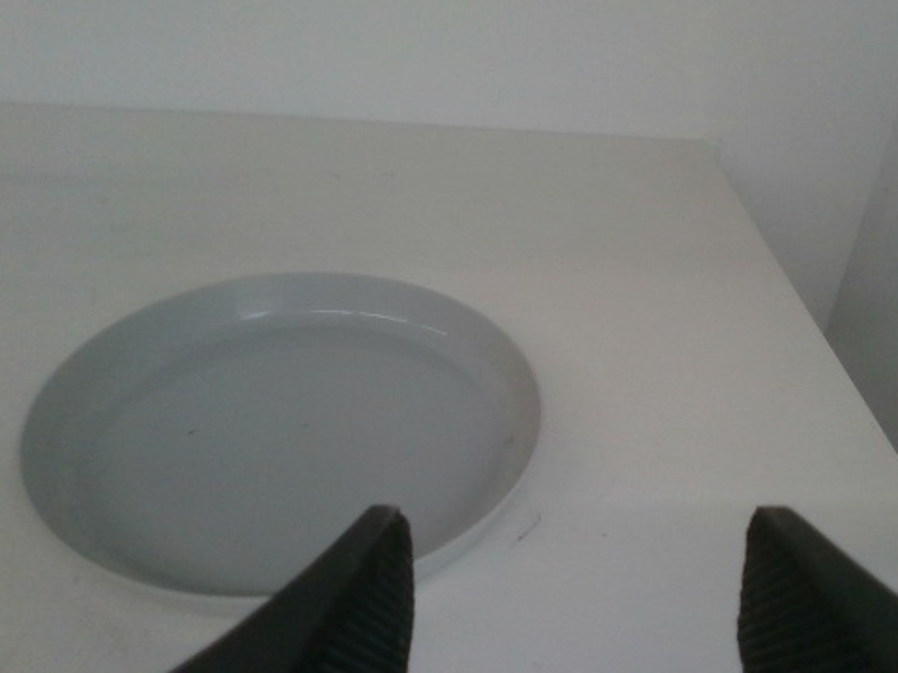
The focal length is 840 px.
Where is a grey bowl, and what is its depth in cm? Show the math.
Position in the image: (277, 430)
Edge pixels: (26, 492), (529, 368)
Apparent span = √((529 − 26)² + (492 − 368)²) = 518 px
Actual span ≈ 18.5 cm
Depth = focal length × actual span ÷ apparent span = 840 × 18.5 ÷ 518 = 30.0 cm
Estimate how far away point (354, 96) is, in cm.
60.6
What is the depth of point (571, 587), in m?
0.28
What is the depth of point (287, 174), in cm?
52.9
